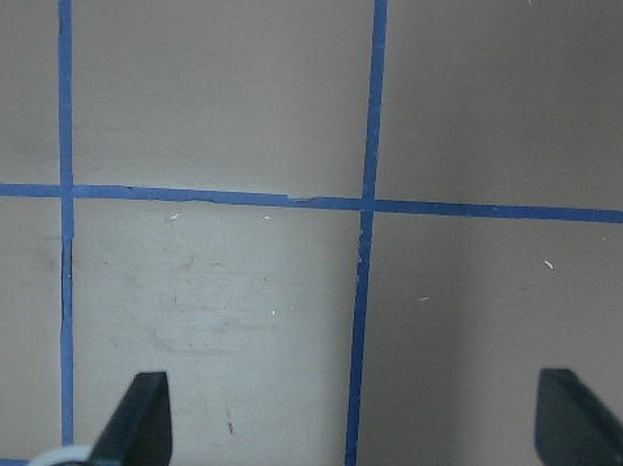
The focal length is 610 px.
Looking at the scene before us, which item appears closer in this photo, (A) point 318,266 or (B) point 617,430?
(B) point 617,430

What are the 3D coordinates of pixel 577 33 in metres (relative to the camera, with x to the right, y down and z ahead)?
(0.202, -0.152, 0.464)

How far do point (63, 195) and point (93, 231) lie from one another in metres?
0.037

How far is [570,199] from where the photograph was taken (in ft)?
1.581

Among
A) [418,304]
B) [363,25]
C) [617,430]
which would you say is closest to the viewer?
[617,430]

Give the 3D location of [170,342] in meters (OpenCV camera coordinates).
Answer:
(-0.116, 0.091, 0.503)

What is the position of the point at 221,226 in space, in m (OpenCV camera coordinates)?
(-0.072, -0.005, 0.489)

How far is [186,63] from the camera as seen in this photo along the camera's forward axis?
0.471m

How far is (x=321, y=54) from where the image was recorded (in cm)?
46.9

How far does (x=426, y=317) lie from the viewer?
1.631 ft

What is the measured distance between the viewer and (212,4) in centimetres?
46.5

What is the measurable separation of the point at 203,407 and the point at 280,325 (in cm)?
9.7

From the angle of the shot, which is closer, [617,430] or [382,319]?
[617,430]

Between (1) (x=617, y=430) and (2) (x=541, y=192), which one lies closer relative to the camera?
(1) (x=617, y=430)

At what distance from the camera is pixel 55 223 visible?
19.30 inches

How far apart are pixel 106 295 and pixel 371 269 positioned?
217 mm

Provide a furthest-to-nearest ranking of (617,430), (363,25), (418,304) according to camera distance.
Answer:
(418,304) > (363,25) > (617,430)

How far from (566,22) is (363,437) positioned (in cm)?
36.7

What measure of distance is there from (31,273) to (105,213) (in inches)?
3.13

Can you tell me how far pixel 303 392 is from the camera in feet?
1.665

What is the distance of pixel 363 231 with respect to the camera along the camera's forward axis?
1.601 feet

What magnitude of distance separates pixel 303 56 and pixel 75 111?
184 mm

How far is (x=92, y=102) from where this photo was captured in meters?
0.476
